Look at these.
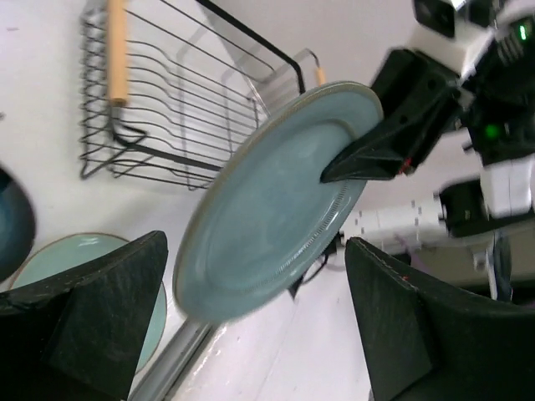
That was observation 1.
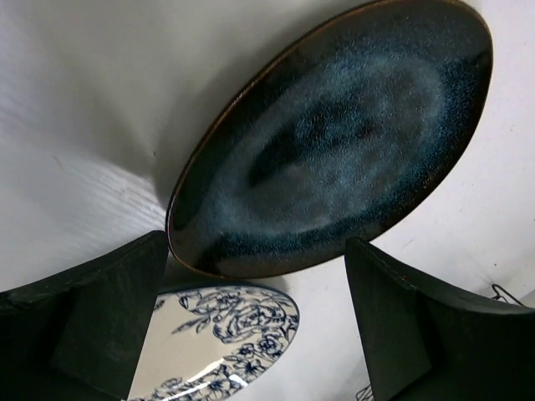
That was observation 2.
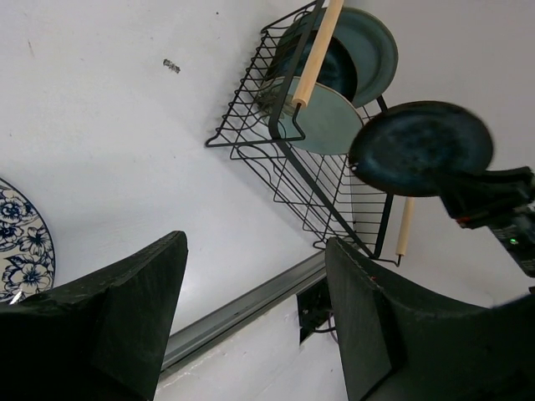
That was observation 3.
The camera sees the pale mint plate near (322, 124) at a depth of 0.55 metres.
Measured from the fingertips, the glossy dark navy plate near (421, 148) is 0.41 metres away.
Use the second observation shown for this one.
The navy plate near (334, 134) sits 0.07 metres from the gripper's fingertips.
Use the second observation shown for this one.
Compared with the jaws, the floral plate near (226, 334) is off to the left.
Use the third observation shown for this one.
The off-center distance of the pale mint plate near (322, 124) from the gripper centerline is 0.09 metres right.
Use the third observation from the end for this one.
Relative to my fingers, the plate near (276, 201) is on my right.
